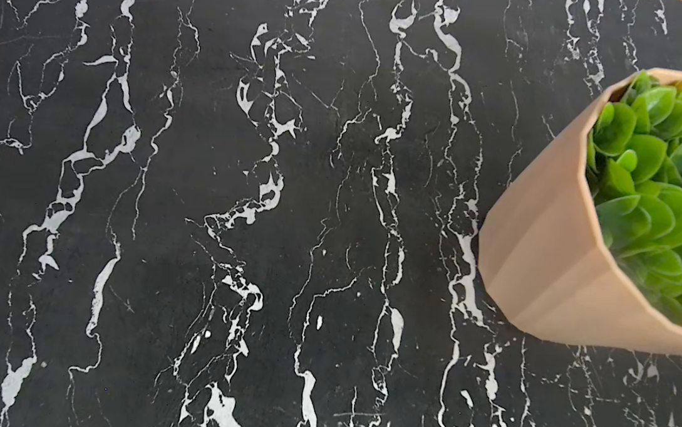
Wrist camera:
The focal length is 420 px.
- depth reading for the potted plant @ <658, 211>: 20 cm.
- depth reading for the surface at <491, 187>: 34 cm.
- depth reading for the surface at <247, 17>: 34 cm.
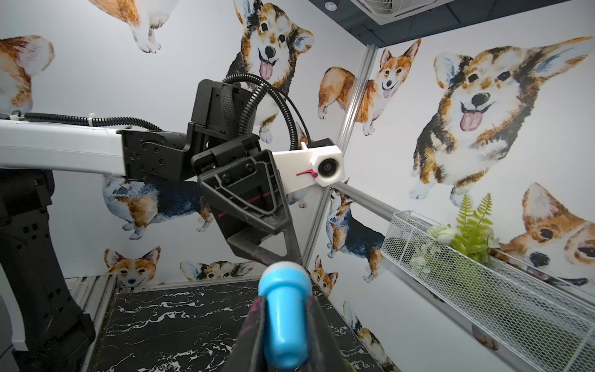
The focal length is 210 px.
- depth reading for the surface at <300, 77>: 71 cm.
- depth reading for the blue stamp @ <284, 318>: 8 cm.
- depth reading for the surface at <432, 288>: 46 cm.
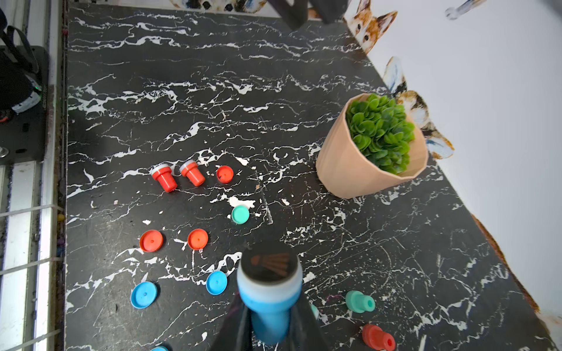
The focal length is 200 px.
- depth reading for the surface at <157, 185>: 29 cm.
- depth reading for the blue stamp @ <270, 291>: 7 cm.
- depth reading for the surface at <96, 92>: 32 cm.
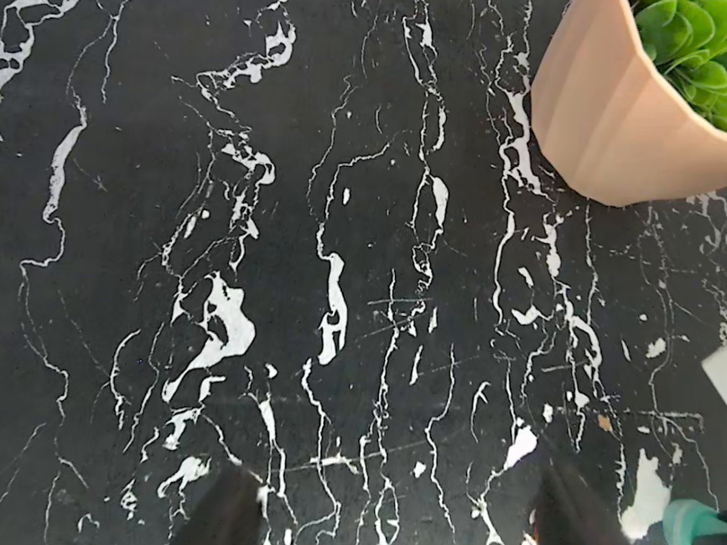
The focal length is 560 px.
- depth reading for the teal stamp @ <688, 524>: 29 cm.
- depth reading for the surface at <228, 101>: 30 cm.
- depth reading for the surface at <36, 538>: 26 cm.
